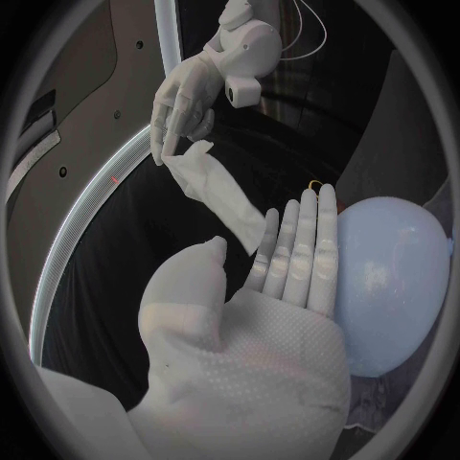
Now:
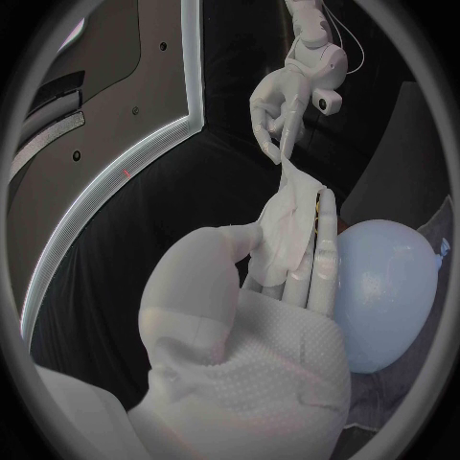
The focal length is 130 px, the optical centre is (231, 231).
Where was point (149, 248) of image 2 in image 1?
[142, 252]
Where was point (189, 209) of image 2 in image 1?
[179, 206]
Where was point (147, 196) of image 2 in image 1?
[136, 200]
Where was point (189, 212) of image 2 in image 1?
[179, 209]
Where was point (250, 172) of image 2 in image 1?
[239, 159]
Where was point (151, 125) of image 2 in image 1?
[135, 126]
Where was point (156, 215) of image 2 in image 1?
[147, 217]
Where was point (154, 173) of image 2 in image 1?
[142, 175]
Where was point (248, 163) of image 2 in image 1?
[237, 150]
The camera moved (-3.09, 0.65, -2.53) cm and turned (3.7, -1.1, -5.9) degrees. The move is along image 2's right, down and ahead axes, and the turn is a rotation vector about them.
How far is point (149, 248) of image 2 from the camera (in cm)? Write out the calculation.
In image 1: (142, 252)
Lens distortion: too large to triangulate
Depth ≈ 78.3 cm
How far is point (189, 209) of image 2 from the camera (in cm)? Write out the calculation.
In image 1: (179, 206)
Lens distortion: small
Corrected for the turn = (179, 206) rotated by (-3.7, 1.1, 5.9) degrees = (185, 210)
Parallax in x = 185 - 189 = -4 px, too small to triangulate
Depth ≈ 91.9 cm
